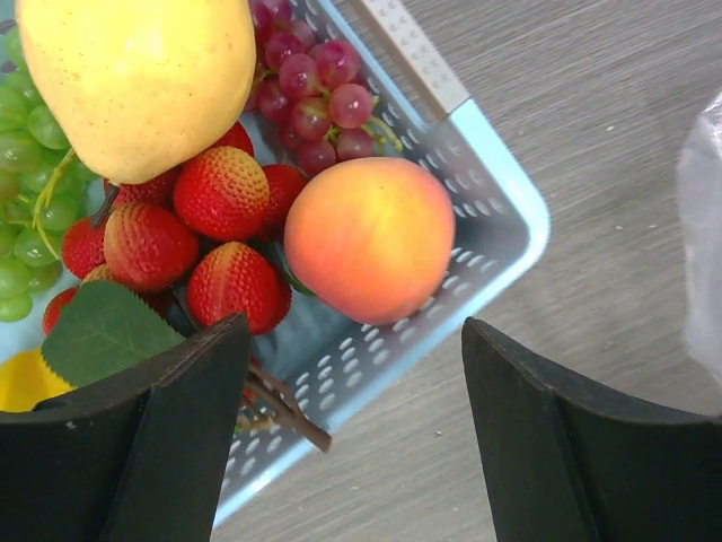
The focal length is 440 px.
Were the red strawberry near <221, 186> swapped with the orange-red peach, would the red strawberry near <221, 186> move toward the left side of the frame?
no
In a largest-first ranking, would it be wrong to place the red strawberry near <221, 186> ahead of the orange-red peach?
yes
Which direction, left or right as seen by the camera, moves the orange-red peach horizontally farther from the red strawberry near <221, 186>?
right
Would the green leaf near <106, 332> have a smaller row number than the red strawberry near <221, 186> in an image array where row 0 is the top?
no
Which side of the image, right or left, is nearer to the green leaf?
left
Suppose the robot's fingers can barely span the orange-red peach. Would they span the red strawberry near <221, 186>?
yes
